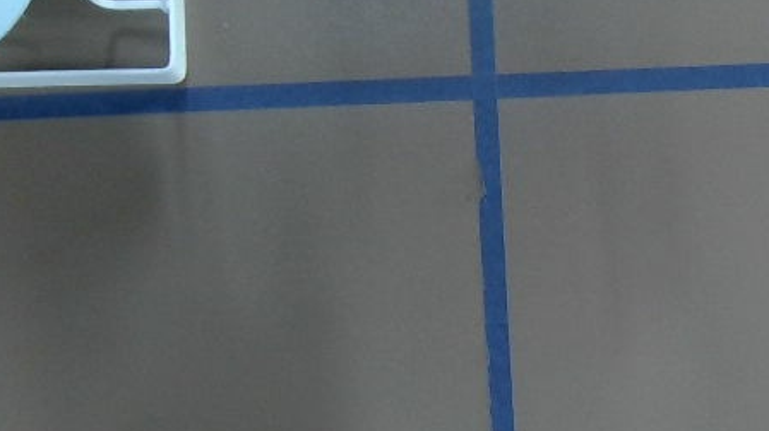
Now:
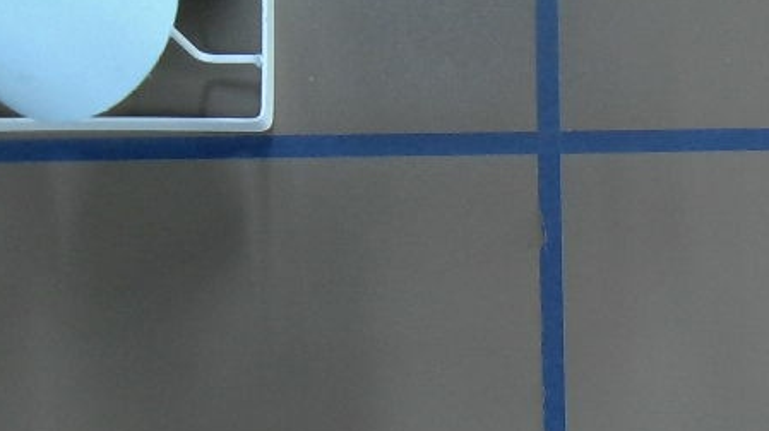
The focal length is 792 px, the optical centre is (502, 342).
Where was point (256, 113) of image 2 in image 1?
[164, 63]
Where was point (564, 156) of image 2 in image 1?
[501, 101]
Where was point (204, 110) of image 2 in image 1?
[111, 62]
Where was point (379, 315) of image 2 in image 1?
[309, 278]
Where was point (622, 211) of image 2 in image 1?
[565, 158]
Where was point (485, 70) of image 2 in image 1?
[413, 10]
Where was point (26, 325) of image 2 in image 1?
out of view
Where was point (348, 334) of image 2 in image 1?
[277, 299]
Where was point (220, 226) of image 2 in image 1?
[134, 188]
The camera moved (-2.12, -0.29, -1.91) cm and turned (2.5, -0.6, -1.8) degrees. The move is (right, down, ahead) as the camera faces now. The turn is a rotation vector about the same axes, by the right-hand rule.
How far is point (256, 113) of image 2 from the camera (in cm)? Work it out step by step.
In image 1: (164, 63)
Lens distortion: small
Corrected for the turn = (164, 63) rotated by (-2.5, 0.6, 1.8) degrees = (187, 92)
Parallax in x = 187 − 256 = -69 px
Pixels from centre = 187 − 502 = -315 px
Depth = (focal length × move right − pixels from centre × move ahead) ÷ parallax = (792 × (-2.12) − (-315) × (-1.91)) ÷ (-69) = (-1679.04 − 601.65) ÷ (-69) = -2280.69 ÷ (-69) = 33.1 cm
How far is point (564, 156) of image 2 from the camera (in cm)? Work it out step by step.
In image 1: (501, 101)
Lens distortion: small
Corrected for the turn = (501, 101) rotated by (-2.5, 0.6, 1.8) degrees = (516, 138)
Parallax in x = 516 − 564 = -48 px
Pixels from centre = 516 − 502 = 14 px
Depth = (focal length × move right − pixels from centre × move ahead) ÷ parallax = (792 × (-2.12) − 14 × (-1.91)) ÷ (-48) = (-1679.04 − (-26.74)) ÷ (-48) = -1652.3 ÷ (-48) = 34.4 cm
